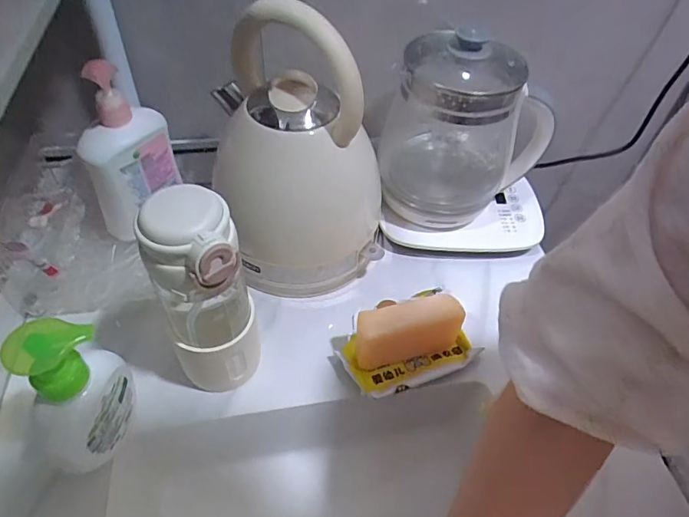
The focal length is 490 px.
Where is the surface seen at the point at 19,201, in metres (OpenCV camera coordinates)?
(-0.333, -0.059, 0.504)

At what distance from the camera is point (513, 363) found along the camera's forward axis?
275mm

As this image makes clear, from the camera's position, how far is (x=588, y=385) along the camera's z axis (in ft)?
0.819

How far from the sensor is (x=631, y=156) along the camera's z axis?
0.778 metres

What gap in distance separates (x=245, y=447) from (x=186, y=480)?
0.065m

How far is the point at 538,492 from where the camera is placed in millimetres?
317

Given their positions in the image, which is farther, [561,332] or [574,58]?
[574,58]

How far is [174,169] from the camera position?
55.7 cm

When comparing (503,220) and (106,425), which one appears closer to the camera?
(106,425)

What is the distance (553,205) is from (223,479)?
67.0 cm

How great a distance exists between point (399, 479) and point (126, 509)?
26.5cm

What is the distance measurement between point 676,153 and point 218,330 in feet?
1.107

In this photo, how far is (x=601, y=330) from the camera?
243 mm

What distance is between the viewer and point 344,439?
49.9 centimetres

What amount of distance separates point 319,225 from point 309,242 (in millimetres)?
22

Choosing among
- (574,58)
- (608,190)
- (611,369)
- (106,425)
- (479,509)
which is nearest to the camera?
(611,369)

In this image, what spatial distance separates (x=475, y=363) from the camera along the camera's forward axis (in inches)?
19.37

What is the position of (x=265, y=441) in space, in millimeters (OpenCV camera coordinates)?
(-78, 182, 489)

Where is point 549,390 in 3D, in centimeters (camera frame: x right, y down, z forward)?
(10.8, 7.0, 25.9)

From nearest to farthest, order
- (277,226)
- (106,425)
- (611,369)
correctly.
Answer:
(611,369) < (106,425) < (277,226)

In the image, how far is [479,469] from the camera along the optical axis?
0.326m

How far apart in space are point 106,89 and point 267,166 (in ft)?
0.544
